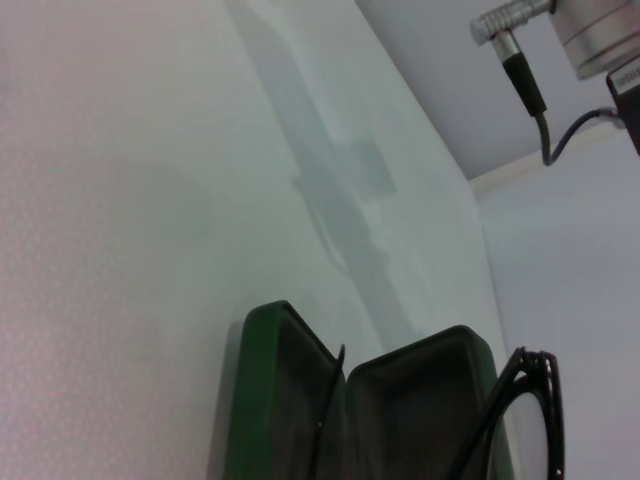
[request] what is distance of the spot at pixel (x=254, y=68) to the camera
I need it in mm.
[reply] Around 340mm.
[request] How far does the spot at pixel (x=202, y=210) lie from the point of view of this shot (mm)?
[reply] Around 252mm.
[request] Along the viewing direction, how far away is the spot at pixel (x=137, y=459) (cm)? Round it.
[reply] Around 18cm.
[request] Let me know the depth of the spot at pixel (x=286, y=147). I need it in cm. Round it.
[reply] Around 34cm.
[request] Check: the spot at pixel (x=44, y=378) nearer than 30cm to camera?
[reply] Yes.
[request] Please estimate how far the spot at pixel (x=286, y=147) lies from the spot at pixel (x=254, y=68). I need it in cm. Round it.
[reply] Around 5cm.
